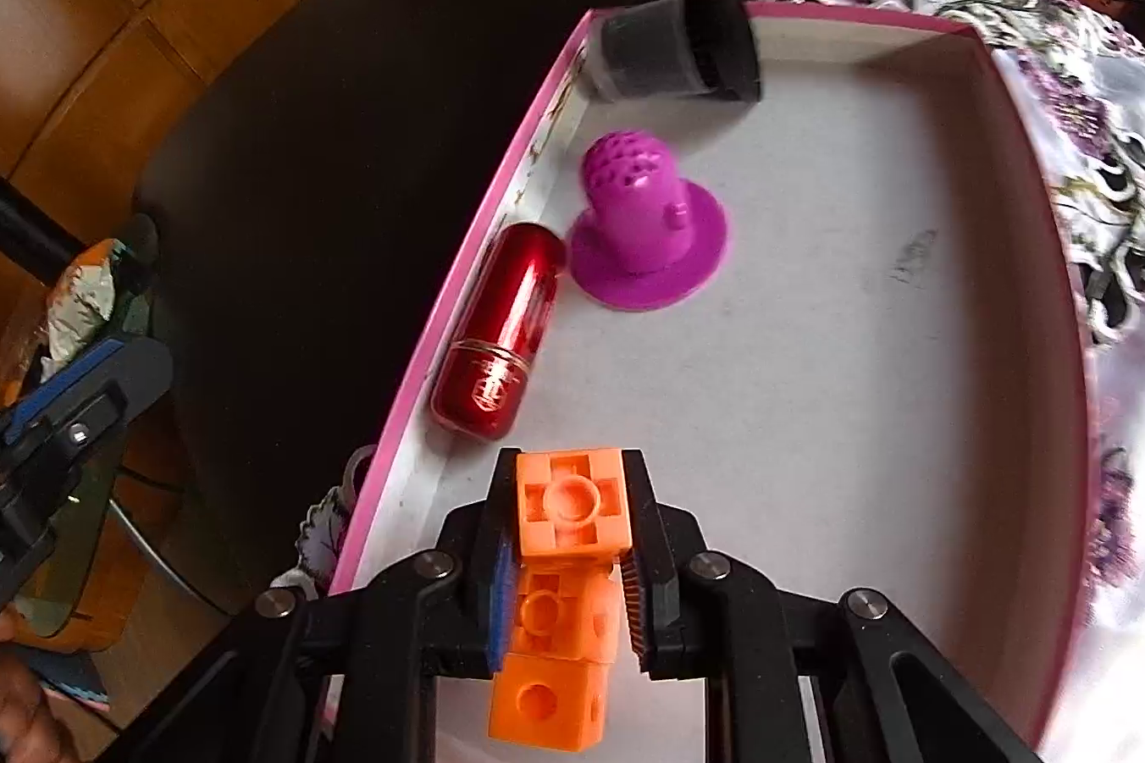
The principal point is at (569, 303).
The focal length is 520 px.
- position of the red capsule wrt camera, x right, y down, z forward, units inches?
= (-0.8, 0.1, 6.1)
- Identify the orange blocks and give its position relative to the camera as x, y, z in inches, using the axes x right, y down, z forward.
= (-0.1, 2.1, 3.8)
